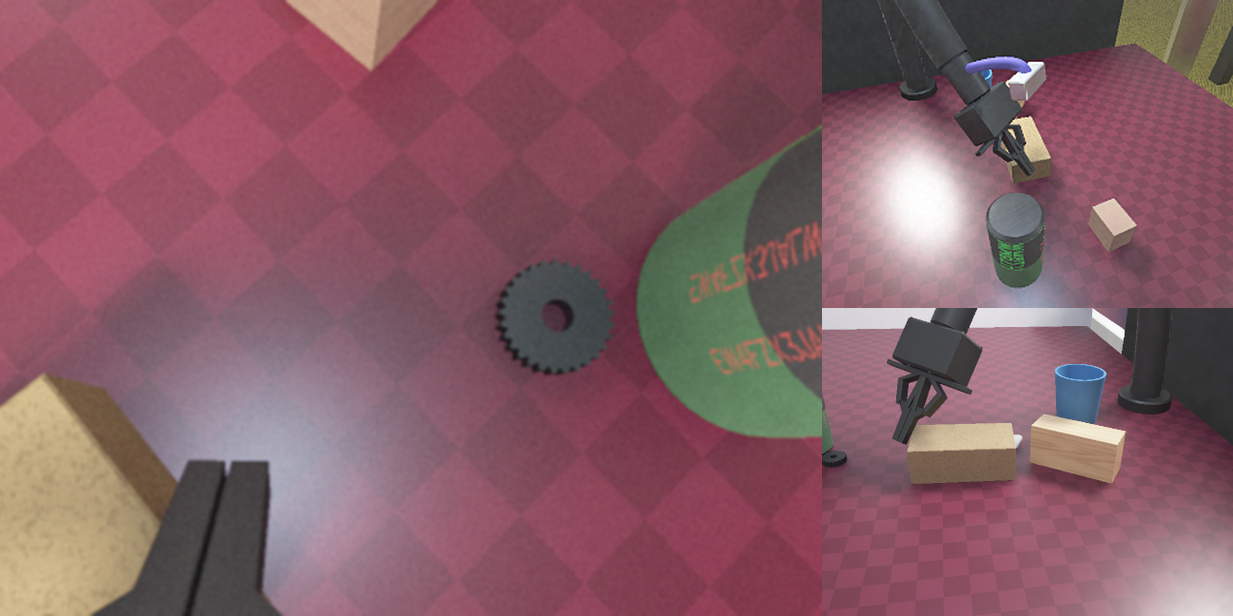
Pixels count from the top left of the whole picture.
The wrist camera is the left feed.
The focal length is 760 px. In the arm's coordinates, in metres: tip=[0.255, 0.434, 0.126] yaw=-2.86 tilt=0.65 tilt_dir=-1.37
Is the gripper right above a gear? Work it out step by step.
Gear: at (576, 310)
Going straight down, the gripper lands at: (246, 471)
Gap right in the image ≈ 0.085 m
Gap up in the image ≈ 0.042 m
Image right, in the arm's axes = (cos(yaw), sin(yaw)) = (cos(-2.86), sin(-2.86)) = (-0.961, -0.278)
Image up, in the arm's axes = (-sin(yaw), cos(yaw)) = (0.278, -0.961)
Move = gap right * image right + gap up * image up = 0.085 * (-0.961, -0.278) + 0.042 * (0.278, -0.961) = (-0.070, -0.064) m
New position = tip + move = (0.255, 0.434) + (-0.070, -0.064) = (0.185, 0.370) m
Distance to move = sqrt((-0.070)^2 + (-0.064)^2) = 0.095 m
Lined up (within 0.02 m)? 0.095 >= 0.02, so no
